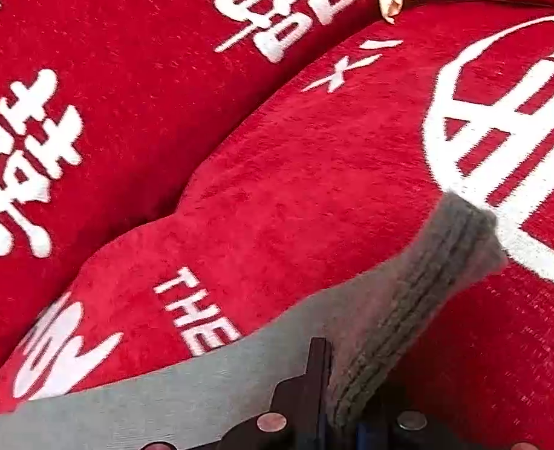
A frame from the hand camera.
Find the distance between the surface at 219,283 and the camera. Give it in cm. 25.7 centimetres
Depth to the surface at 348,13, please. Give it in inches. 14.3 inches
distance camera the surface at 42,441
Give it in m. 0.200 metres
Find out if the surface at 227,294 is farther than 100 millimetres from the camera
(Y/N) Y
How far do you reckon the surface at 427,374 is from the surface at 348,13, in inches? 14.9 inches
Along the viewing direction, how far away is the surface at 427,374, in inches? 5.1 inches
